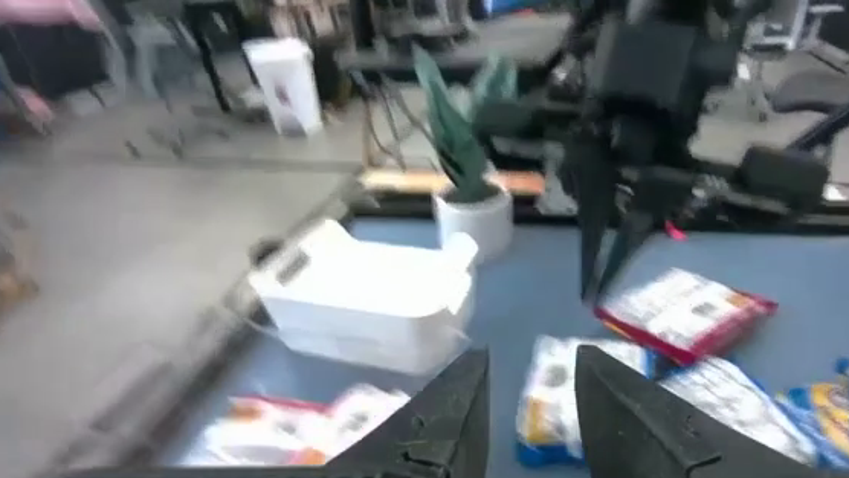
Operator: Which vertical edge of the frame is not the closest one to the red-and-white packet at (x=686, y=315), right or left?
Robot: Left.
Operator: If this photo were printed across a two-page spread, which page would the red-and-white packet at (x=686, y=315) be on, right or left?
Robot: Right.
